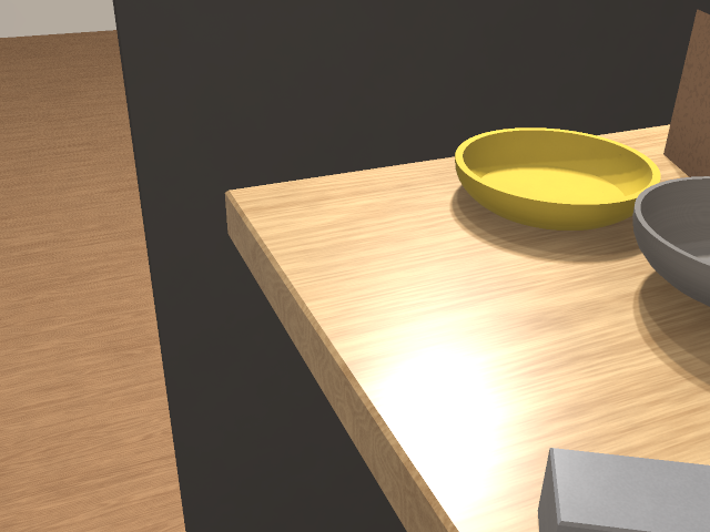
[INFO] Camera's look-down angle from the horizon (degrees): 30 degrees
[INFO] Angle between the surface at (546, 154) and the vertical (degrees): 39 degrees
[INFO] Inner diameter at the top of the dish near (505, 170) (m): 0.102 m
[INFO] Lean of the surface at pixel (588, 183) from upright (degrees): 90 degrees
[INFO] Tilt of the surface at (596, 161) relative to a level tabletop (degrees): 55 degrees
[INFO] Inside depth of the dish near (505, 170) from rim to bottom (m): 0.019 m
